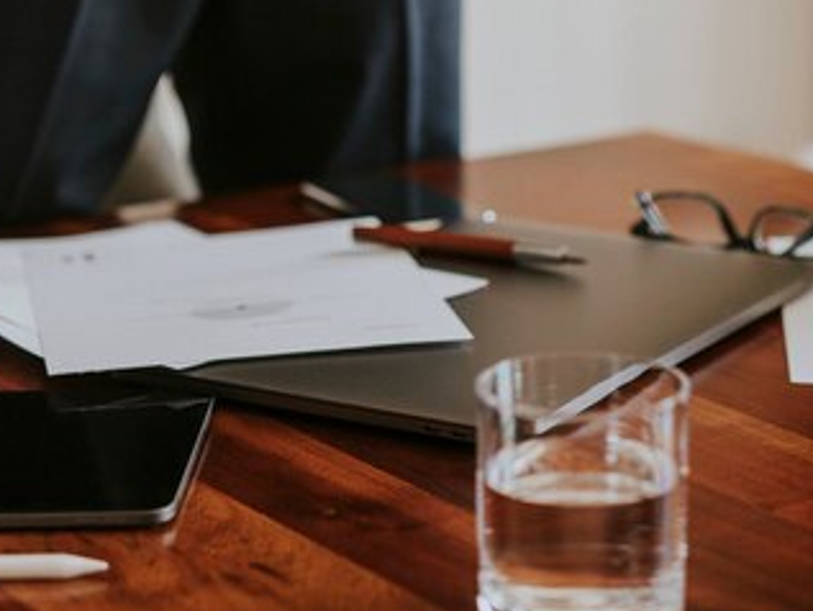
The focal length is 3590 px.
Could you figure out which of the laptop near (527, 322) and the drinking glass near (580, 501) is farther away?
The laptop.

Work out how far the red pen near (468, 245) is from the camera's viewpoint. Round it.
6 ft.

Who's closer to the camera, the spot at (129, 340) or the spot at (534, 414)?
The spot at (534, 414).

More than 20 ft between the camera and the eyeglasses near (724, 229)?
No.

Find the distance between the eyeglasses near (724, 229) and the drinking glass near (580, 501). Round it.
2 ft.

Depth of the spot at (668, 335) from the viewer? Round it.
6 ft.

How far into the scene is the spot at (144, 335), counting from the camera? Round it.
6 ft.

